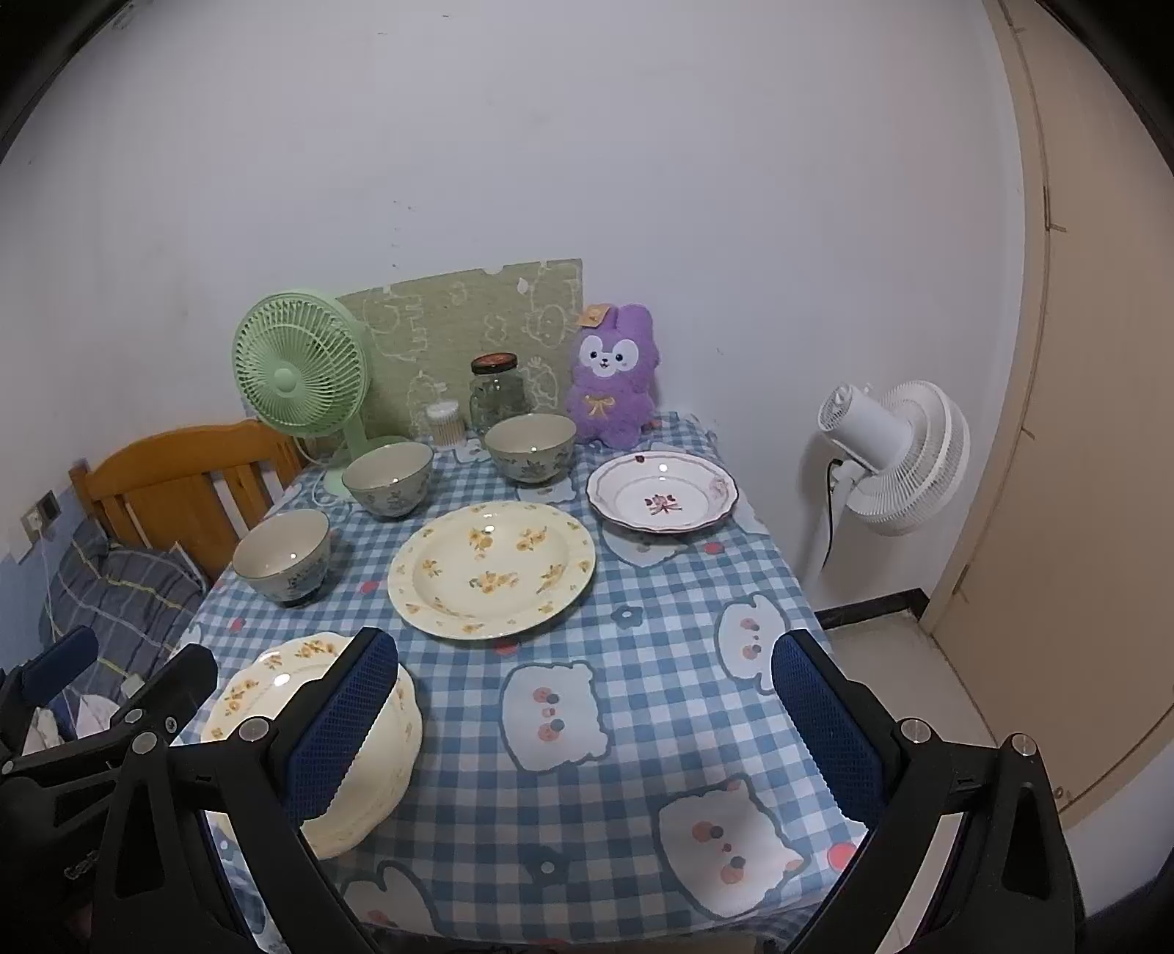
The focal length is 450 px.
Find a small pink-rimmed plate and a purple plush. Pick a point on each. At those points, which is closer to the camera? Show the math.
Small pink-rimmed plate: pixel (654, 492), depth ≈ 56.0 cm
Purple plush: pixel (613, 359), depth ≈ 63.7 cm
Compare the depths: 56.0 < 63.7
Closer: small pink-rimmed plate
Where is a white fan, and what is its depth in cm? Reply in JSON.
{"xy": [907, 442], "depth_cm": 60.6}
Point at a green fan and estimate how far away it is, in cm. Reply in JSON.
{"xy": [299, 356], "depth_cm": 46.0}
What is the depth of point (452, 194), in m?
0.557
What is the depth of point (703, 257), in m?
0.638
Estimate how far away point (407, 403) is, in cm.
74.3
